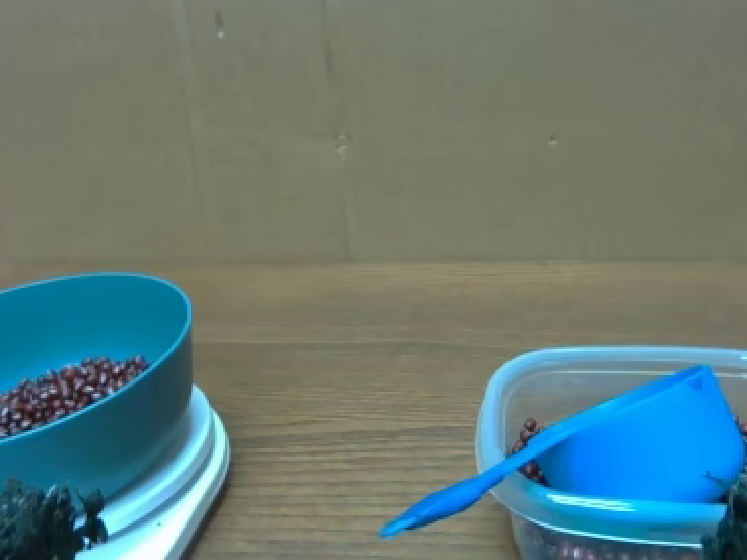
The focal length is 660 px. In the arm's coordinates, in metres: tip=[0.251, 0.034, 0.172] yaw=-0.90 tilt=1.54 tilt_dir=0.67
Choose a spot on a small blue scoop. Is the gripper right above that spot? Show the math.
Small blue scoop: at (652, 445)
Where the gripper would land: below the picture
Error right in the picture ≈ 0.089 m
Error up in the picture ≈ 0.130 m
Picture right, in the arm's axes = (cos(yaw), sin(yaw)) = (cos(-0.90), sin(-0.90)) = (0.622, -0.783)
Picture up, in the arm's axes = (-sin(yaw), cos(yaw)) = (0.783, 0.622)
Move = error right · picture right + error up · picture up = 0.089 · (0.622, -0.783) + 0.130 · (0.783, 0.622) = (0.157, 0.011) m
New position = tip + move = (0.251, 0.034) + (0.157, 0.011) = (0.408, 0.045) m
Length of the move = √(0.157² + 0.011²) = 0.157 m
Lined up (within 0.02 m)? 0.157 ≥ 0.02, so no
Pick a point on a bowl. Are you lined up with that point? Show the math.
Bowl: at (61, 321)
Where the gripper would land: below the picture
Error right in the picture ≈ -0.219 m
Error up in the picture ≈ 0.281 m
Picture right, in the arm's axes = (cos(yaw), sin(yaw)) = (cos(-0.90), sin(-0.90)) = (0.622, -0.783)
Picture up, in the arm's axes = (-sin(yaw), cos(yaw)) = (0.783, 0.622)
Move = error right · picture right + error up · picture up = -0.219 · (0.622, -0.783) + 0.281 · (0.783, 0.622) = (0.084, 0.346) m
New position = tip + move = (0.251, 0.034) + (0.084, 0.346) = (0.335, 0.380) m
Length of the move = √(0.084² + 0.346²) = 0.356 m
Lined up (within 0.02 m)? 0.356 ≥ 0.02, so no
